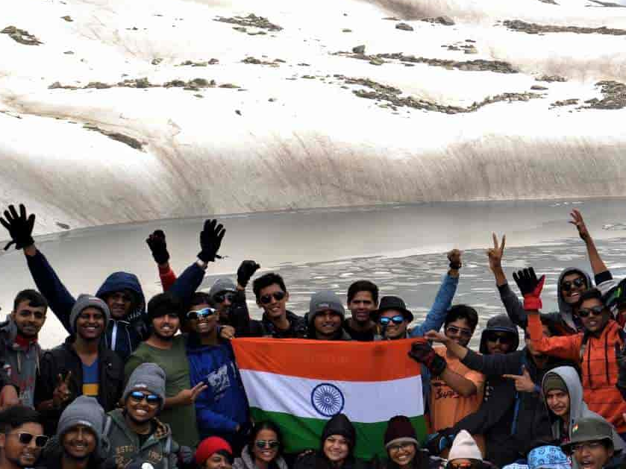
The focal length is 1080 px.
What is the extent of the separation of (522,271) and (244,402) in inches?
97.1

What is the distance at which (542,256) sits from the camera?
28052mm

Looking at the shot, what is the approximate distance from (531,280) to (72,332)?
3.51 meters

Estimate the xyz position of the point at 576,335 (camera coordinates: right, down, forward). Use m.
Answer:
(1.89, 0.72, 7.62)

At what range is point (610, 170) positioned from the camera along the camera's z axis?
53.6 meters

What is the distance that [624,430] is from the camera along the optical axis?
6.73 meters

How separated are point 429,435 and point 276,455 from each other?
1.27 metres

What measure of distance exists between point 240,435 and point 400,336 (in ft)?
4.56

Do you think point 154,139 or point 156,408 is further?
point 154,139

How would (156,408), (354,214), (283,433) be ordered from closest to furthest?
(156,408) < (283,433) < (354,214)

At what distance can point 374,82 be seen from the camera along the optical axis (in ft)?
212

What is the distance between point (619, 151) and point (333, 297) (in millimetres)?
48724

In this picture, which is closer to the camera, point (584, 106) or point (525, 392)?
point (525, 392)

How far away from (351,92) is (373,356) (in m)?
53.7

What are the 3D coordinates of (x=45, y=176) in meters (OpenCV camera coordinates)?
(-10.35, -2.22, 44.62)

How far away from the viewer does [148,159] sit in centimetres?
4925

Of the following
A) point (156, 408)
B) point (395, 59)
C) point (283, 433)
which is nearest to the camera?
point (156, 408)

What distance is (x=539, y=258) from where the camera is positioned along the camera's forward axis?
2757 centimetres

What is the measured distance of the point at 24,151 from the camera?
45.5 metres

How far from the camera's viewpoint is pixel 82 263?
96.4 ft

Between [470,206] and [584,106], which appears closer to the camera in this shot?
[470,206]

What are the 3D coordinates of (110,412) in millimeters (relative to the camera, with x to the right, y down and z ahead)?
(-1158, 1033, 6410)

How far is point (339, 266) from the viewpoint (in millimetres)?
27461
